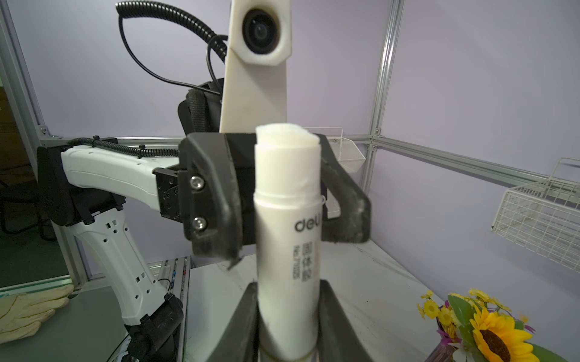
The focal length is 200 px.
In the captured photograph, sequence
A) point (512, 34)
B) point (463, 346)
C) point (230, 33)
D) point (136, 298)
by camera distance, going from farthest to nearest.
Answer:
point (512, 34) → point (136, 298) → point (463, 346) → point (230, 33)

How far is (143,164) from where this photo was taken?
0.861 feet

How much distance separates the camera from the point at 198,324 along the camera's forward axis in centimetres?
52.0

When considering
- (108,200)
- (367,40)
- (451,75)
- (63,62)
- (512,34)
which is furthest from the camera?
(367,40)

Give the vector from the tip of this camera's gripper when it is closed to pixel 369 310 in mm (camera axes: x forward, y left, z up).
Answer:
(477, -233, -302)

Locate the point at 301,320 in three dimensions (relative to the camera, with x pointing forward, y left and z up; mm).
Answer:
(67, -5, -44)

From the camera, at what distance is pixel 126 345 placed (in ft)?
1.529

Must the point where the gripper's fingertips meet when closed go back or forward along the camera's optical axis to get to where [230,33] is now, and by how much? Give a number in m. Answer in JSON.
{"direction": "forward", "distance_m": 0.018}

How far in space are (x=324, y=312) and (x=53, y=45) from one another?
75.4cm

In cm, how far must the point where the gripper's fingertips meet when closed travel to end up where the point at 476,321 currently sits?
31.3

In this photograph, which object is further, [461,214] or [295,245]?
[461,214]

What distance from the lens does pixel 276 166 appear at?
65mm

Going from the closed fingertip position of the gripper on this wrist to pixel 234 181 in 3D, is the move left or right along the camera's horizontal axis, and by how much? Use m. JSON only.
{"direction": "left", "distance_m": 0.019}

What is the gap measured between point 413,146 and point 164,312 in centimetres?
80.7

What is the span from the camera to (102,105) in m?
0.530

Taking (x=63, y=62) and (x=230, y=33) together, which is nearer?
(x=230, y=33)

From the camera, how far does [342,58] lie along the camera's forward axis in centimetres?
71.1

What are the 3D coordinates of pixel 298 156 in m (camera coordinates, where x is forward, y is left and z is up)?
(0.064, -0.004, 0.006)

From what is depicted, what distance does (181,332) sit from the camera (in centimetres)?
49.3

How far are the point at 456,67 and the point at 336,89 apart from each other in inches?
13.31

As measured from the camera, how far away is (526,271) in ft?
1.515

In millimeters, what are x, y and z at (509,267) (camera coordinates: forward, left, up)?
(487, -535, -203)

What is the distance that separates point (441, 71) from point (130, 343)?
97.0cm

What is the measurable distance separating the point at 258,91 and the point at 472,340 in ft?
1.204

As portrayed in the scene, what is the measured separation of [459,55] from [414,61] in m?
0.139

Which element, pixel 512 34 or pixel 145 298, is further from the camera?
pixel 512 34

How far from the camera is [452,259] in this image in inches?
23.69
